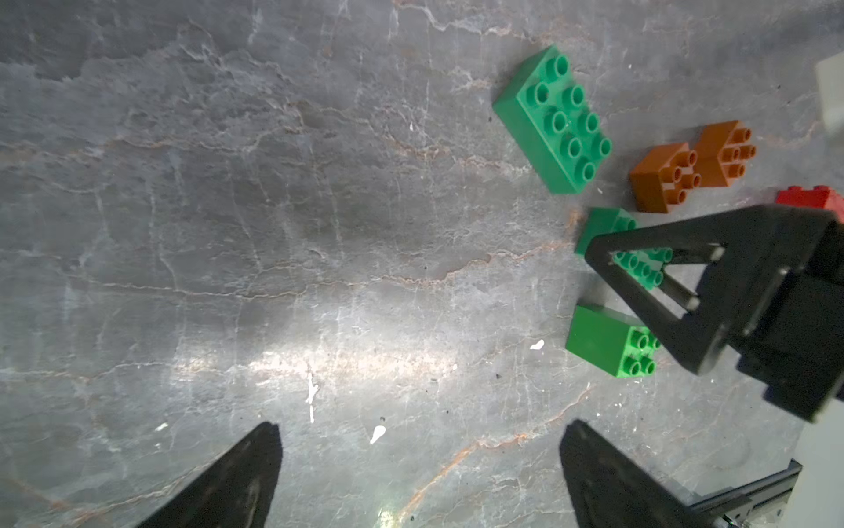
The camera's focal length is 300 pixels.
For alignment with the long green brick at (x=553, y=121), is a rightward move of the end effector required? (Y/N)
Y

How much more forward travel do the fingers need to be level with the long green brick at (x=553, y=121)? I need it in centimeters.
9.3

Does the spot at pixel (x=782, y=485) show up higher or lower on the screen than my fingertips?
lower

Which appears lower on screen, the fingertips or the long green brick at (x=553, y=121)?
the fingertips

